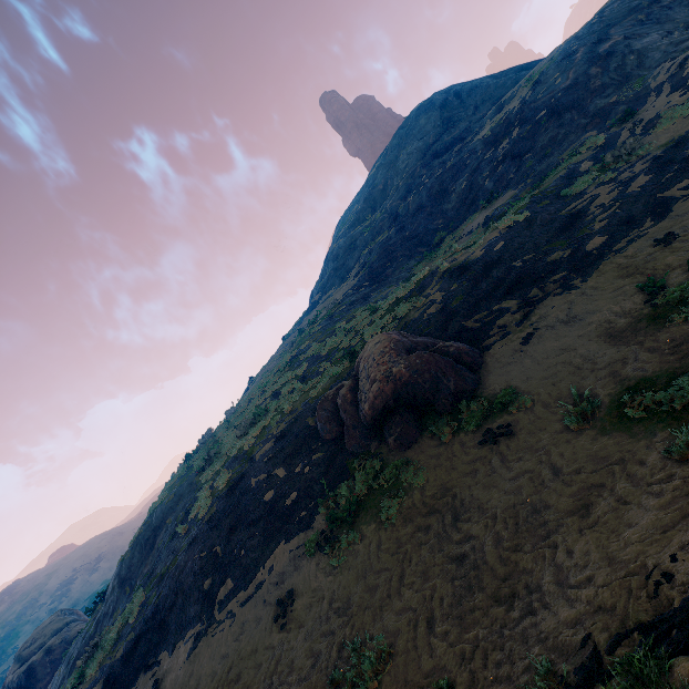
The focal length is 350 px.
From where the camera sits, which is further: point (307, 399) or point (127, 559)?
point (127, 559)

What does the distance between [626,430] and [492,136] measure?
89.2 feet

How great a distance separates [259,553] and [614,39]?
3121 centimetres

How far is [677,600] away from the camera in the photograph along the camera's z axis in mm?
2312

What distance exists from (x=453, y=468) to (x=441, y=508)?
1053 millimetres

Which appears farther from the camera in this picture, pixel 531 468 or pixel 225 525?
pixel 225 525

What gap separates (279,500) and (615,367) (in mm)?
9797

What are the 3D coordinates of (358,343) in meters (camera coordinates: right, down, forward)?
(0.67, -0.04, 17.11)

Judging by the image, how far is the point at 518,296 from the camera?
37.3 feet

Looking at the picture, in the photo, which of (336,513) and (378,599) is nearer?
(378,599)

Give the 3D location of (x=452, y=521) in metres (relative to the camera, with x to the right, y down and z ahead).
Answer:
(1.93, 3.15, 6.34)

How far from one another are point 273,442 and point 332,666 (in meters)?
9.18

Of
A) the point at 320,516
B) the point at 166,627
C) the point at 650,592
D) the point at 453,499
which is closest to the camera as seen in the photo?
the point at 650,592

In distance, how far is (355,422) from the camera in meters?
11.2

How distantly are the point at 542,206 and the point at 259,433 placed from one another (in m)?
15.3

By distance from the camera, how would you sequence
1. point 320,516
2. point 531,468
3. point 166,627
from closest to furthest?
point 531,468
point 320,516
point 166,627

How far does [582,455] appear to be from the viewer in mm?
5186

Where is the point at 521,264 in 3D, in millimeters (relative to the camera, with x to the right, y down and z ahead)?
(6275, -2861, 12518)

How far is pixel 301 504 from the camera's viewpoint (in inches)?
426

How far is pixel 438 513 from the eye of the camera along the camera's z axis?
686cm

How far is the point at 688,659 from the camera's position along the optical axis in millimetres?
1873

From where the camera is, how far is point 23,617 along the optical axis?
6487cm

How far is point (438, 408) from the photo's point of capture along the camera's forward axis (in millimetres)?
9580
